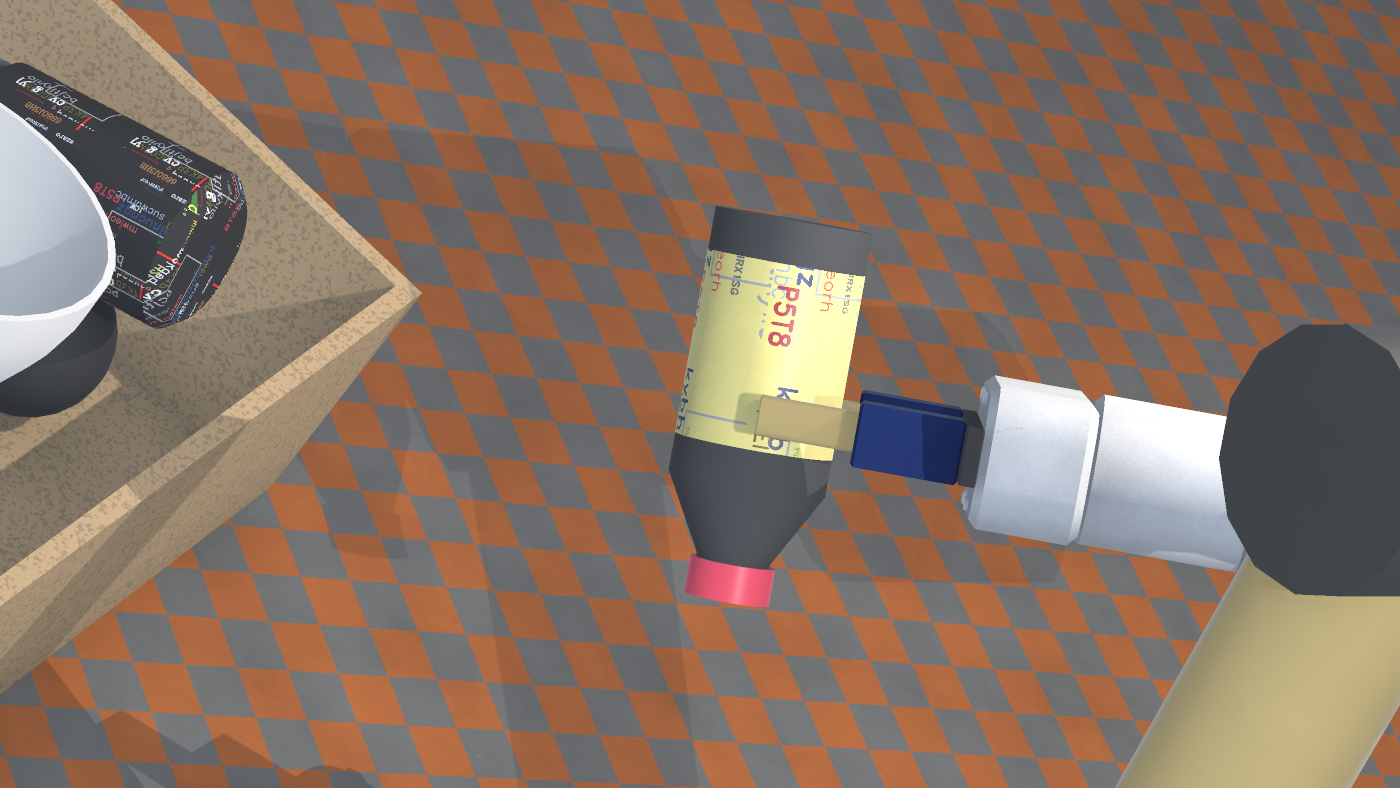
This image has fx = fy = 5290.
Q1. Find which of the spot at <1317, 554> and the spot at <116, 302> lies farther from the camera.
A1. spot at <116, 302>

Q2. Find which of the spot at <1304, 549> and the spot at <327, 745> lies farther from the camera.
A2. spot at <327, 745>

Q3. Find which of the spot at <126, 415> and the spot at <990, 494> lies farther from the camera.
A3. spot at <126, 415>

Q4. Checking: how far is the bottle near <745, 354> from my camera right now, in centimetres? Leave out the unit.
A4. 181

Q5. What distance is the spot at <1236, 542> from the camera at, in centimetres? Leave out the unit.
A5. 181

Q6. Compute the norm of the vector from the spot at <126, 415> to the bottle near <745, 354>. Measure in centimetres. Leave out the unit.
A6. 36

